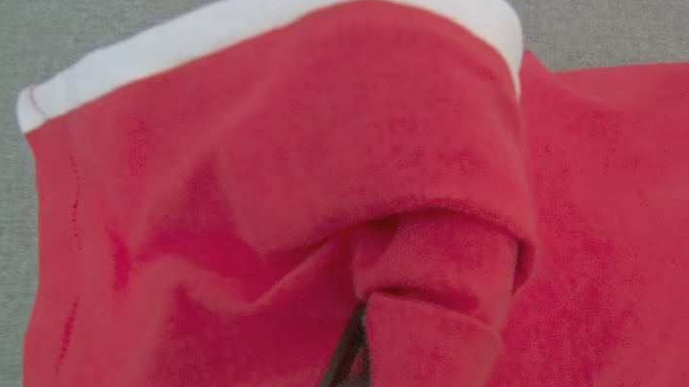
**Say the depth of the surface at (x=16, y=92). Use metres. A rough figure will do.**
Roughly 0.23 metres.

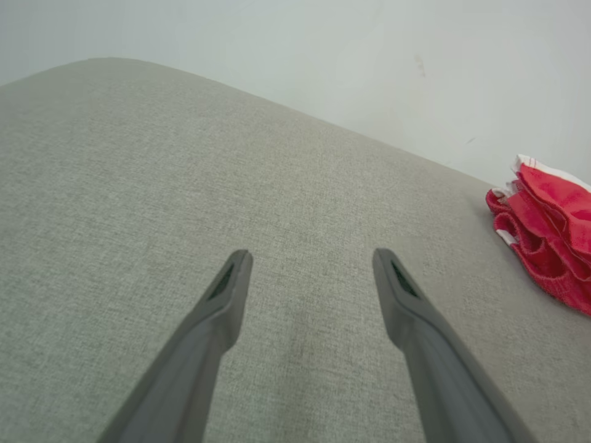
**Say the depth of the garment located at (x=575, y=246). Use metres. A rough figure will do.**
Roughly 0.20 metres.

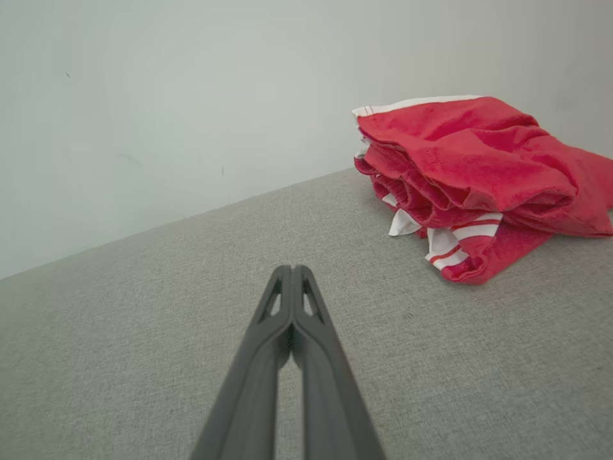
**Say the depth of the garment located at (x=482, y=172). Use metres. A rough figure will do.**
Roughly 0.21 metres.

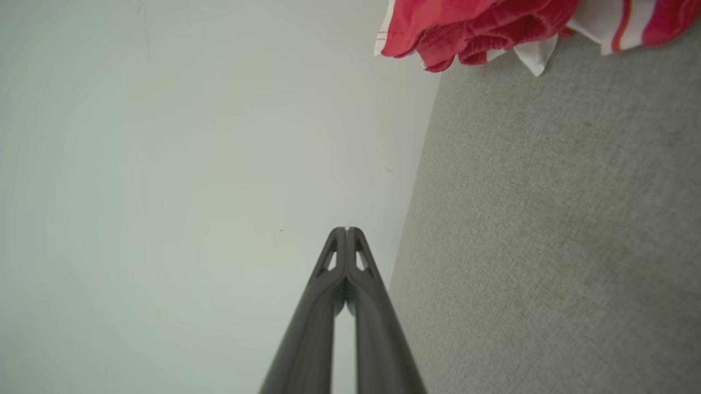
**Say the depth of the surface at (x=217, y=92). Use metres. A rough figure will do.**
Roughly 0.40 metres.

